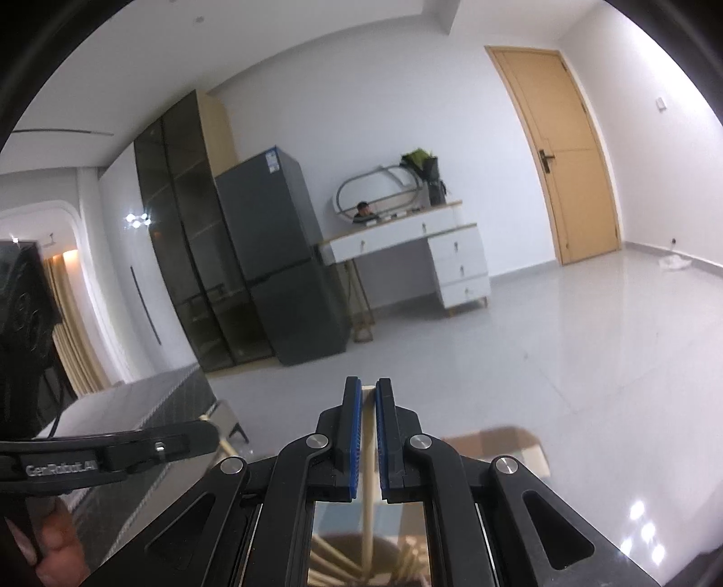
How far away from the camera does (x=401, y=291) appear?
2.24 metres

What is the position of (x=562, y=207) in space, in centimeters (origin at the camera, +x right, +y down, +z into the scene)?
(168.3, -92.5, 187.1)

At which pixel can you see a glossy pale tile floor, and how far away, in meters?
(564,342), 1.091 meters

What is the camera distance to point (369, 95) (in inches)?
67.13

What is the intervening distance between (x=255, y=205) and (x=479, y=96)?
1948 millimetres

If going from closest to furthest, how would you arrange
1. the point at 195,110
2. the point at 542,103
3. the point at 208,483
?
the point at 208,483
the point at 195,110
the point at 542,103

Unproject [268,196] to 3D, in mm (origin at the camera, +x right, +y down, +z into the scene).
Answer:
(-614, -711, 1510)

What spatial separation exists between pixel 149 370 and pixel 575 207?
4.26m

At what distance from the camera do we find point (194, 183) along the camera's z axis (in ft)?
5.14

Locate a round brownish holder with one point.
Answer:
(361, 558)

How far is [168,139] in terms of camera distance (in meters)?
1.44

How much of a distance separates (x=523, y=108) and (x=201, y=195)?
8.762 ft

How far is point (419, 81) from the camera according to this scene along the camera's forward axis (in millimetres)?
1629

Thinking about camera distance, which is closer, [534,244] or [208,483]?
[208,483]

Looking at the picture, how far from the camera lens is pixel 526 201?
189.8 centimetres

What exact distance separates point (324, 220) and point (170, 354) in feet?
5.97

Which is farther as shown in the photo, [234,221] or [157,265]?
[157,265]

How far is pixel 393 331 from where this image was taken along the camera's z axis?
1921mm

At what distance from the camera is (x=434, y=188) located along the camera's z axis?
5.929 feet
